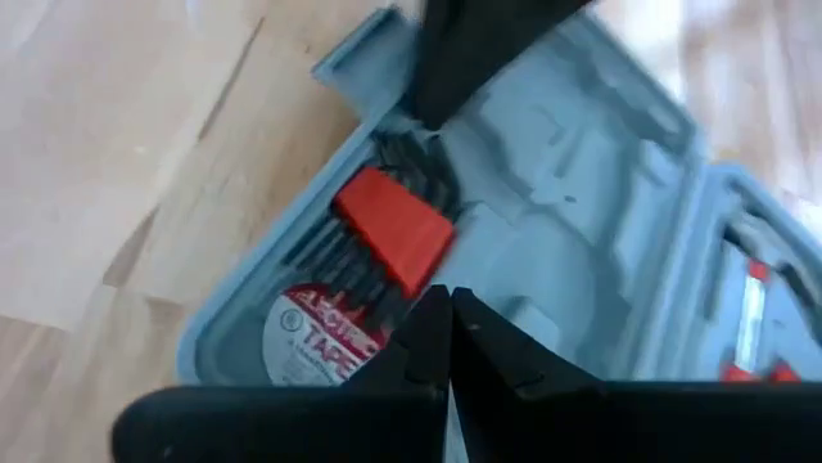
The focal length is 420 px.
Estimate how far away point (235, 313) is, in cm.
10.3
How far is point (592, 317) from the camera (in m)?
0.15
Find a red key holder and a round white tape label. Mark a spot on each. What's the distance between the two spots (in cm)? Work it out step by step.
Red key holder: pixel (393, 230), depth ≈ 12.1 cm
Round white tape label: pixel (319, 344), depth ≈ 11.0 cm
Difference in the image plane ≈ 3.6 cm
Depth difference = 12.1 − 11.0 = 1.1 cm
Total distance = √(difference in the image plane² + depth difference²) = √(3.6² + 1.1²) = 3.8 cm
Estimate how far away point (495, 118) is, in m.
0.15
